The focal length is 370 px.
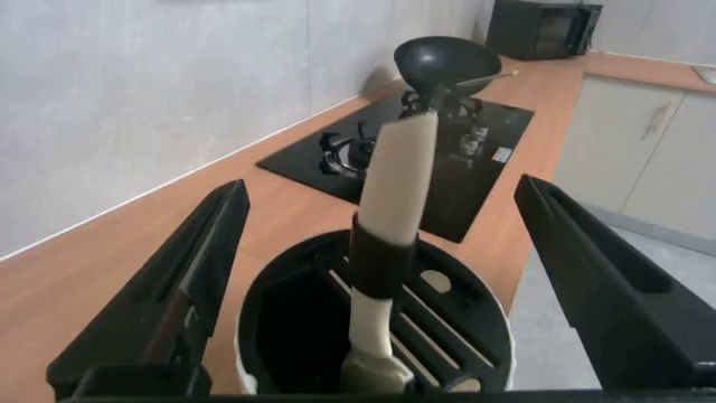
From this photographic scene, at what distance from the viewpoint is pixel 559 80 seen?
1209 mm

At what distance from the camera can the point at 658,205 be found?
58.15 inches

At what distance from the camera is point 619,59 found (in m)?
1.497

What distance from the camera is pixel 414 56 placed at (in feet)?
2.988

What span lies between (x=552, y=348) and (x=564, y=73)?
0.977 meters

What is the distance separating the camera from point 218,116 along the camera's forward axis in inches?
26.16

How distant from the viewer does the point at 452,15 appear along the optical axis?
133.5cm

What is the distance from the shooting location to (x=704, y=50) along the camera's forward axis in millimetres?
1404

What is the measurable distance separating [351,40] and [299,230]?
1.939 ft

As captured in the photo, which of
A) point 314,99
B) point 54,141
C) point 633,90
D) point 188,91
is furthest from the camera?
point 633,90

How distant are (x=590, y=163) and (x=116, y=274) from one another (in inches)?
66.56

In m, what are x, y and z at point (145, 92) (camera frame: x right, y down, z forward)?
(-0.311, -0.167, 0.525)

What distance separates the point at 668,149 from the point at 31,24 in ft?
6.058

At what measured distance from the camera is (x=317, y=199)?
0.597 metres

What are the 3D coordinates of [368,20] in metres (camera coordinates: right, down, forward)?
(0.029, -0.479, 0.928)

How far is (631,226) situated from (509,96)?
1.020 meters

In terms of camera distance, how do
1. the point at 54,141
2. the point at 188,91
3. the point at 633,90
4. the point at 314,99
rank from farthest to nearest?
the point at 633,90 > the point at 314,99 > the point at 188,91 > the point at 54,141

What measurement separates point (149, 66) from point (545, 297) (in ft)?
4.801

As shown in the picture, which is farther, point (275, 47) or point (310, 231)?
point (275, 47)

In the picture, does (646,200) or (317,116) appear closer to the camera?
(317,116)

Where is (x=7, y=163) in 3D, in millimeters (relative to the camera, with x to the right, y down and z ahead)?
(-406, -49, 412)

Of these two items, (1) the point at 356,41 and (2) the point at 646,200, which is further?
(2) the point at 646,200

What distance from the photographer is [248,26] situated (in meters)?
0.645
